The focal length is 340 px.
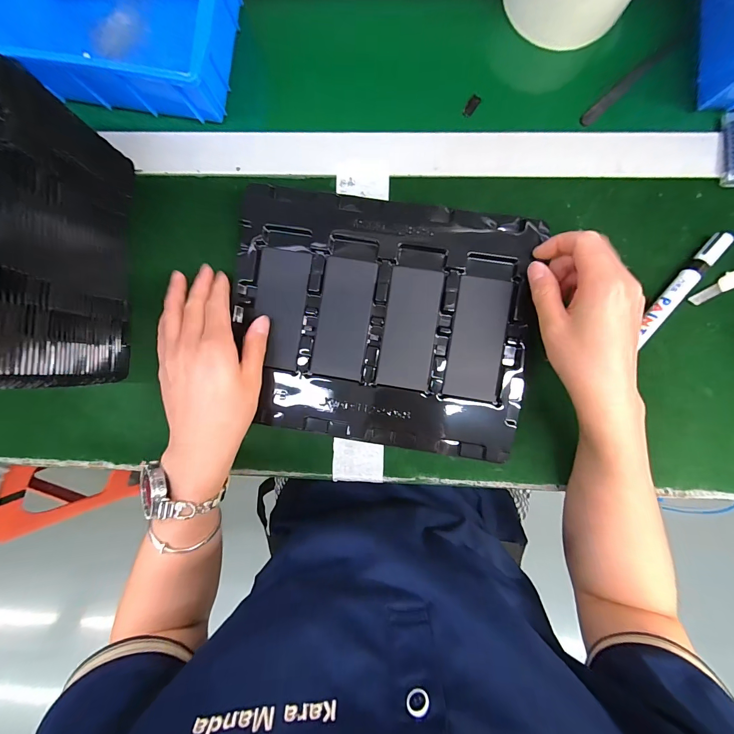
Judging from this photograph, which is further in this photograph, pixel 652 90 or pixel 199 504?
pixel 652 90

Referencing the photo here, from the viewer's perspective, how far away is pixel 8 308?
232mm

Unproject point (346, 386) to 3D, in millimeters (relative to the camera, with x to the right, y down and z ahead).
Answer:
(-19, 18, 318)

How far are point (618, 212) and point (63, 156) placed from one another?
1.533 feet

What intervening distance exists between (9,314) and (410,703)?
344 mm

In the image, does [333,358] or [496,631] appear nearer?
[496,631]

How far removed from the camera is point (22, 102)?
23.4cm

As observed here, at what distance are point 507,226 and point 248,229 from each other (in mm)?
235

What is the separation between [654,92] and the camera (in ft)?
1.04

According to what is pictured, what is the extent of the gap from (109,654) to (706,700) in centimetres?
41.0

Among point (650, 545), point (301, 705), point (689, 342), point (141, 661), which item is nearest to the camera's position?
point (301, 705)

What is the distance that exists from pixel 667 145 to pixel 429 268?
9.51 inches

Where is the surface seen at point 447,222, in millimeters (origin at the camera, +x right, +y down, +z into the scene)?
(72, -129, 305)

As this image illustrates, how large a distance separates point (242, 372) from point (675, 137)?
43.7cm

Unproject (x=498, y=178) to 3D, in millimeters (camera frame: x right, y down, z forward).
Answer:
(126, -181, 329)

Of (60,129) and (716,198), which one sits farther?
(716,198)

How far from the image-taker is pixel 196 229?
0.35 meters

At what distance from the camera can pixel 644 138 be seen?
0.31 meters

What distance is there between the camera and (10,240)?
0.23 metres

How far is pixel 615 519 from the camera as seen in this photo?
0.28m

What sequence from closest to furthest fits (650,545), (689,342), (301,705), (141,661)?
(301,705), (141,661), (650,545), (689,342)

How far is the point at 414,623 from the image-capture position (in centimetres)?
22.0

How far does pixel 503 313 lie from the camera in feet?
1.01
